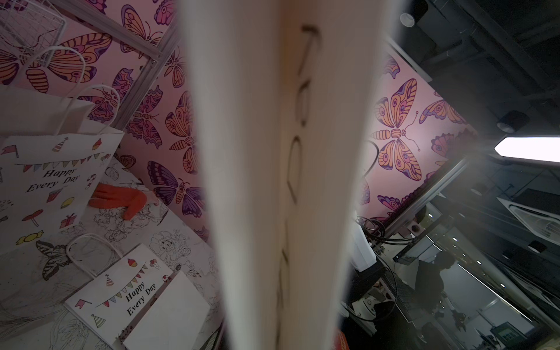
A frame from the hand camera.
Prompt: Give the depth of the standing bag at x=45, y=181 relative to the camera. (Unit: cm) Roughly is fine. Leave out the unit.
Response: 35

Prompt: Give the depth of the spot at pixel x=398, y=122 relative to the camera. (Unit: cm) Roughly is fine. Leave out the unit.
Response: 67

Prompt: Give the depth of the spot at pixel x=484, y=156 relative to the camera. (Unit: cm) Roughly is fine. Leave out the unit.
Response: 60

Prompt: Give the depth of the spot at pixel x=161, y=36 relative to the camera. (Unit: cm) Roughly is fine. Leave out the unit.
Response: 67

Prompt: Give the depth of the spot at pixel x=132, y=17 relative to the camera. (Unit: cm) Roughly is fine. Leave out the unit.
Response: 56

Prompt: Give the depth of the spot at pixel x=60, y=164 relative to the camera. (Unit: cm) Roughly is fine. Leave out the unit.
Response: 35

